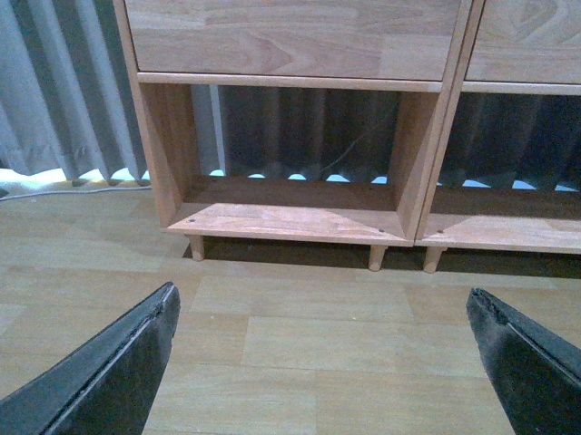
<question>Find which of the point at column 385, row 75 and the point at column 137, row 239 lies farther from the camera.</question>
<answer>The point at column 137, row 239.</answer>
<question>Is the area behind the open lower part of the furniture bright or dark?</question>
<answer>Dark</answer>
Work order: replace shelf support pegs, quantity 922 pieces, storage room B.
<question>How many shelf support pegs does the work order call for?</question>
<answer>The work order calls for 922 pieces.</answer>
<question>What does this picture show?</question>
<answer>It shows wooden furniture on short legs standing on a wood-look floor in front of long curtains, with two dark gripper fingers at the lower corners.</answer>
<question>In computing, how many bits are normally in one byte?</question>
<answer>Eight bits</answer>
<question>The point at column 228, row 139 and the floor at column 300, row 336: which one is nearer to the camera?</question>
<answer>The floor at column 300, row 336.</answer>
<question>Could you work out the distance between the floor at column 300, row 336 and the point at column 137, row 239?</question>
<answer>518 mm.</answer>
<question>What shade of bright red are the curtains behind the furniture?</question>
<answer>The curtains aren't red; they are bluish grey.</answer>
